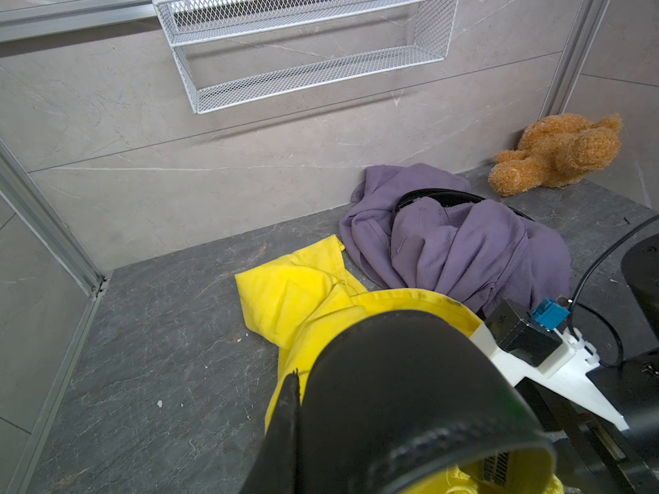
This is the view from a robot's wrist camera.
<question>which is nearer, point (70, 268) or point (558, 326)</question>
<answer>point (558, 326)</answer>
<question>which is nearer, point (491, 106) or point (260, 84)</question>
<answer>point (260, 84)</answer>
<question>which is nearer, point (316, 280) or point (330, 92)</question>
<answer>point (316, 280)</answer>
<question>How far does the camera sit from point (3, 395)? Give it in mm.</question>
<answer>376 millimeters</answer>
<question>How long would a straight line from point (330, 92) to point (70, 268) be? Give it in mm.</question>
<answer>647 millimeters</answer>
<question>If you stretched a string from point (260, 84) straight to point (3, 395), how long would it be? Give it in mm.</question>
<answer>596 millimeters</answer>
